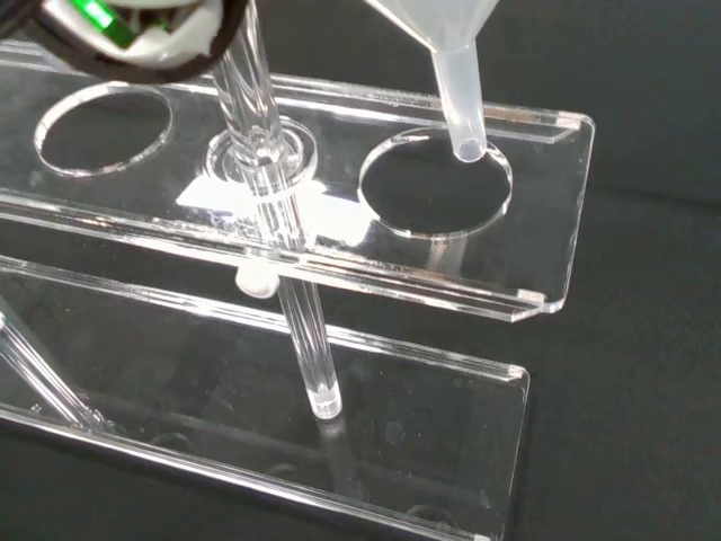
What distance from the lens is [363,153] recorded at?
22.1 cm

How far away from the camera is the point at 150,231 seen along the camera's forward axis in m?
0.210

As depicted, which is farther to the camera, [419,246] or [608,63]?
[608,63]

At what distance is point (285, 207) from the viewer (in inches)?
8.26

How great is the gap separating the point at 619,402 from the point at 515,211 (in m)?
0.203

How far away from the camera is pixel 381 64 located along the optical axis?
54.7 centimetres

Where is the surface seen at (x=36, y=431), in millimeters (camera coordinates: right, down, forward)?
(-176, 86, 374)

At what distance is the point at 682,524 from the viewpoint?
1.062 feet

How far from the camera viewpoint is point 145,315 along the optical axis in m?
0.415

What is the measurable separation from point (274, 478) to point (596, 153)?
30.3 cm

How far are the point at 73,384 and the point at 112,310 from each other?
5.1 centimetres

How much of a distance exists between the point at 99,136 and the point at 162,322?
0.635ft

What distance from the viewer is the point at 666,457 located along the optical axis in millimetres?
343

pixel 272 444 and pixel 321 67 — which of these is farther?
pixel 321 67

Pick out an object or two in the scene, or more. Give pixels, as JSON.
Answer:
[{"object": "acrylic funnel stand", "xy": [542, 202]}]

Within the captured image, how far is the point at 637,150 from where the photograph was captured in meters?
0.473

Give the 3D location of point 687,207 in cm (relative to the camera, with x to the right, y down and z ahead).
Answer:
(20.5, -4.0, 43.9)

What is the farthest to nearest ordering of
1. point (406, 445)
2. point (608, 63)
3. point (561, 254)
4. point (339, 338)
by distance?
1. point (608, 63)
2. point (339, 338)
3. point (406, 445)
4. point (561, 254)
